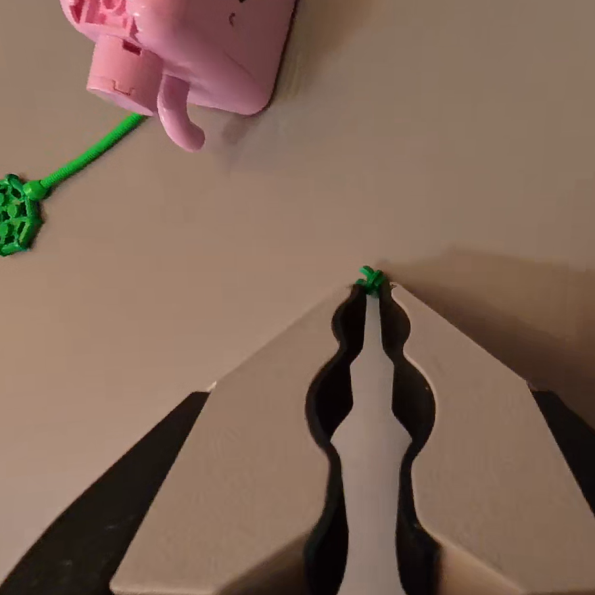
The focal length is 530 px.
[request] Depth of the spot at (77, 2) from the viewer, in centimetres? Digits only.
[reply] 14.4
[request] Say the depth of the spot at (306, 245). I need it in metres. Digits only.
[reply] 0.165
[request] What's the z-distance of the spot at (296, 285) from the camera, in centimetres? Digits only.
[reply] 16.6
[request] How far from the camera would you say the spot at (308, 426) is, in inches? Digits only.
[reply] 3.5
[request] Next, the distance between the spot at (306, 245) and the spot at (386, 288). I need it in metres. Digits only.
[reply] 0.034
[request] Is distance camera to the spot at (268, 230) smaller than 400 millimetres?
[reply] Yes.
